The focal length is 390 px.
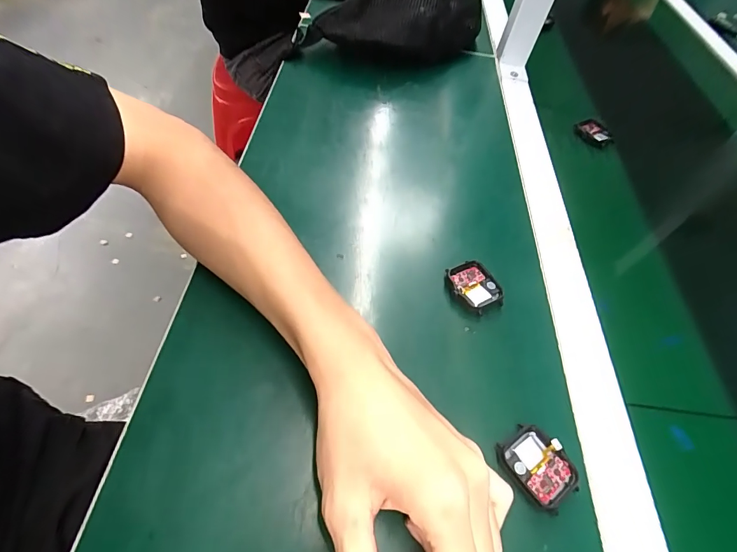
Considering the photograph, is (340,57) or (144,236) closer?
(340,57)

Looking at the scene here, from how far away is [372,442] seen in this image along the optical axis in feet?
0.66

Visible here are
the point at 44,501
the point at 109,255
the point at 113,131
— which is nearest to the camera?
the point at 113,131

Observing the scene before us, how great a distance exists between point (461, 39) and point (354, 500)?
2.076 ft

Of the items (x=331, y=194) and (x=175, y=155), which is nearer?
(x=175, y=155)

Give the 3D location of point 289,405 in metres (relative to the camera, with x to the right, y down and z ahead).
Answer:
(-0.053, 0.087, 0.265)

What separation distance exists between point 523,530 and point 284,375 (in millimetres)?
177

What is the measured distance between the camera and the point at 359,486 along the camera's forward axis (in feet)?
0.64

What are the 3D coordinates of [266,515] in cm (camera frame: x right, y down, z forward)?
(-6.0, 14.1, 23.2)

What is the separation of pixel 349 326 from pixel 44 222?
237 mm

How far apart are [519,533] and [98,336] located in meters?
1.18

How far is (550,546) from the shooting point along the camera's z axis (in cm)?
23.4

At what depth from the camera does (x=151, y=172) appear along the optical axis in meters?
0.30

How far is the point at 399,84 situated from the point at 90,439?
1.780 feet

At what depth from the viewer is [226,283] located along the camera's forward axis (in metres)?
0.30

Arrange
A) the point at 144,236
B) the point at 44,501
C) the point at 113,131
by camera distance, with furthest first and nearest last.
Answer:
1. the point at 144,236
2. the point at 44,501
3. the point at 113,131

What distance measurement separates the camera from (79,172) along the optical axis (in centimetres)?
26.8

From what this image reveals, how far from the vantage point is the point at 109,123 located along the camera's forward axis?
28.5 cm

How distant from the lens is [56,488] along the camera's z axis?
362mm

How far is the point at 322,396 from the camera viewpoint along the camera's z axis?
0.739ft

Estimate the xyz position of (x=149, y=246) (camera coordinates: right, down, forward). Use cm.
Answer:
(-71.8, -9.7, 129.1)

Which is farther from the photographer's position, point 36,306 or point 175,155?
point 36,306

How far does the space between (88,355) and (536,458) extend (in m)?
1.17
